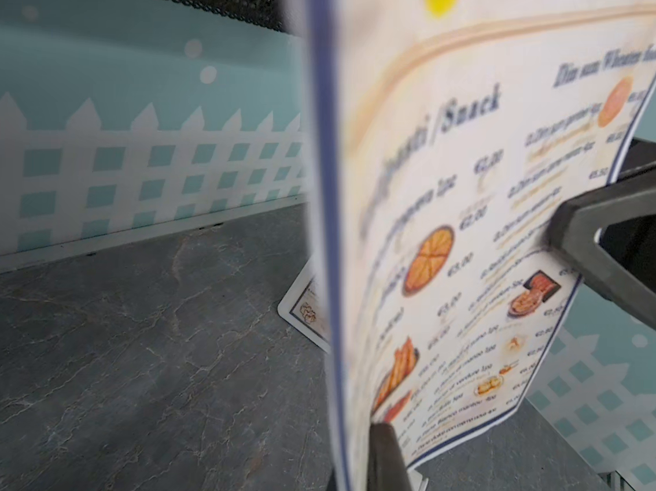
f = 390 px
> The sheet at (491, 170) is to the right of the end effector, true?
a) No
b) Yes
b) Yes
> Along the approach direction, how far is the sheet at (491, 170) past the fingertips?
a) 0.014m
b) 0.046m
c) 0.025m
c) 0.025m
